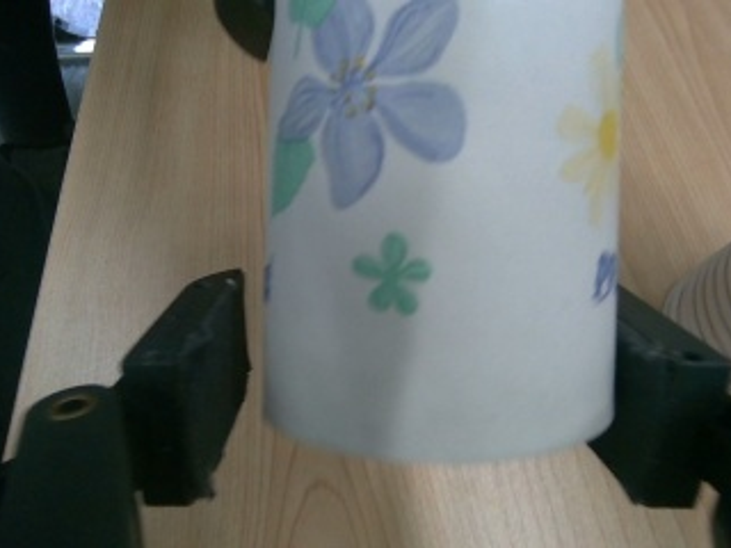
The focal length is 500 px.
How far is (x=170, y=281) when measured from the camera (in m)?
0.188

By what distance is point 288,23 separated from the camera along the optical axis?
7.1 cm

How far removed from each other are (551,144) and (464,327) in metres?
0.026

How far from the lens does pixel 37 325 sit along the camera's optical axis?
17.7 centimetres

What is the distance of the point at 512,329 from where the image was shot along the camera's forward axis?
0.067 metres

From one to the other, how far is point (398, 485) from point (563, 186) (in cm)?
12.2

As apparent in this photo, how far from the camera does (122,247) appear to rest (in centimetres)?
19.5

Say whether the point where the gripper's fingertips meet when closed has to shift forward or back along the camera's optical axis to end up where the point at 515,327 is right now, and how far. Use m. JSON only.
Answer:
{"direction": "back", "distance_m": 0.046}

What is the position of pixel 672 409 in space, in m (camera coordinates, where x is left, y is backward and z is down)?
(-0.044, -0.072, 0.020)

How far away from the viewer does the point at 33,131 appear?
1.447 feet

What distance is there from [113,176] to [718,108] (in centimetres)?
29.6

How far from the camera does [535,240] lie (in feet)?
0.217

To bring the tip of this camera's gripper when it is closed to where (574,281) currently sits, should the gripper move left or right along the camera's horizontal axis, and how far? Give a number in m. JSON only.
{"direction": "right", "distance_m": 0.023}

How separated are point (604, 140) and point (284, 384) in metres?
0.066

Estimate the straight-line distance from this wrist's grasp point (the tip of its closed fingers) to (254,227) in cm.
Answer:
10.7

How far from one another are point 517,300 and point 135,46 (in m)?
0.265

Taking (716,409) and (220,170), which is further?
(220,170)

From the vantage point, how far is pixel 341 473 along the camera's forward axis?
15.9cm

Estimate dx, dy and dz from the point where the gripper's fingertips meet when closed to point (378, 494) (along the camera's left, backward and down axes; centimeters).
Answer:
(0.2, -4.4, 6.3)

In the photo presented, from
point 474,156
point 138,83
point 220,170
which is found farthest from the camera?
point 138,83

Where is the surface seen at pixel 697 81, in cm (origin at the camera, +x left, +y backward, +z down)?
(-17.6, -26.6, -10.2)

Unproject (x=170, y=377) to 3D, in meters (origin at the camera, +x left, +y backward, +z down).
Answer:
(0.027, -0.067, 0.014)

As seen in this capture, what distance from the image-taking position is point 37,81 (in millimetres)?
408

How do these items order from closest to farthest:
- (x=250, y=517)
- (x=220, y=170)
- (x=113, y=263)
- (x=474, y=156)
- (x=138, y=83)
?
(x=474, y=156), (x=250, y=517), (x=113, y=263), (x=220, y=170), (x=138, y=83)

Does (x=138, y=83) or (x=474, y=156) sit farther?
(x=138, y=83)

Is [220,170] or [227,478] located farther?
[220,170]

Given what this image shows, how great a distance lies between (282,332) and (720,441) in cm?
7.0
